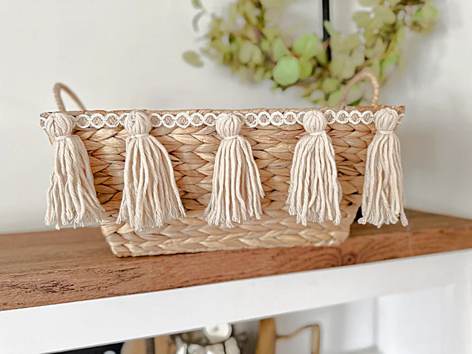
farther from lens, the basket handle loop at column 358, row 80 or the decorative trim: The basket handle loop.
farther from lens, the woven basket or the green leaf at column 286, row 71: The green leaf.
farther from lens, point column 379, row 10 or point column 203, row 143: Point column 379, row 10.
farther from lens, the fringed tassel at column 148, row 178 or point column 391, row 92: Point column 391, row 92.
point column 167, row 150 depth: 47.4 centimeters.
the basket handle loop at column 358, row 80 ↔ the woven basket at column 200, row 163 distance: 20.8 centimeters.
